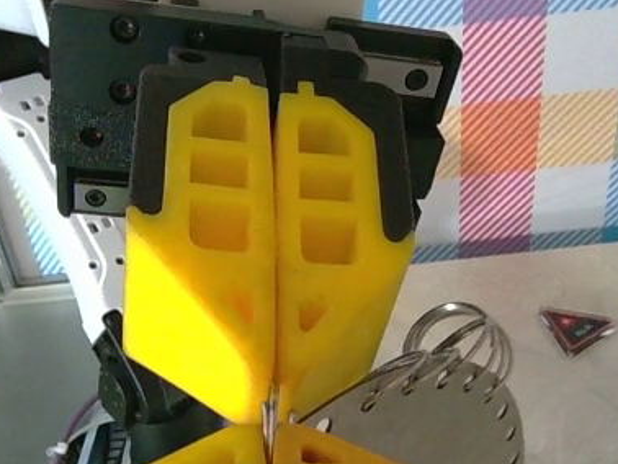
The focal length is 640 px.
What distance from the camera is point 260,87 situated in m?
0.131

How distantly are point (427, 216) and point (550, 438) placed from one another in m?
0.330

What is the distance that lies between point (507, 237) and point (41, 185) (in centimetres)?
56.8

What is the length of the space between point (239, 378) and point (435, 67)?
0.107 metres

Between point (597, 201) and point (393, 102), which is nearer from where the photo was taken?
point (393, 102)

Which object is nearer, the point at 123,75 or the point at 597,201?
the point at 123,75

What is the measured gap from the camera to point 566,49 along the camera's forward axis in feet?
2.292

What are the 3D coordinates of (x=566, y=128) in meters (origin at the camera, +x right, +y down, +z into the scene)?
(0.288, -0.117, 0.742)

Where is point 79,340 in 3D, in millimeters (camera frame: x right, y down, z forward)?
(-242, 114, 660)

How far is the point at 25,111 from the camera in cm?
44.0

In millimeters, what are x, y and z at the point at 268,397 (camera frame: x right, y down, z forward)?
(-6, 25, 96)

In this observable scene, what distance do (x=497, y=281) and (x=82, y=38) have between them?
622 mm

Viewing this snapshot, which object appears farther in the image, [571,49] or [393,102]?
[571,49]

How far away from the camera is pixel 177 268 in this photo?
10.0 centimetres

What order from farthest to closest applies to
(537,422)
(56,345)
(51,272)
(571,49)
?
1. (51,272)
2. (571,49)
3. (56,345)
4. (537,422)

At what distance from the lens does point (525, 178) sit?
2.520 feet

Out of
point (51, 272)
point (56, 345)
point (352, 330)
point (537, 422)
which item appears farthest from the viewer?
point (51, 272)

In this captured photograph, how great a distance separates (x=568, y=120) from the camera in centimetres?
73.7

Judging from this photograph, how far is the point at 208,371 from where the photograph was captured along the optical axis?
0.101 meters

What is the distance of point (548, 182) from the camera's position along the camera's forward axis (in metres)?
0.773

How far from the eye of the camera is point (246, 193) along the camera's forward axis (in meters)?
0.112

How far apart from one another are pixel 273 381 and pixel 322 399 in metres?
0.012

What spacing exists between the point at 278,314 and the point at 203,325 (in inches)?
0.47
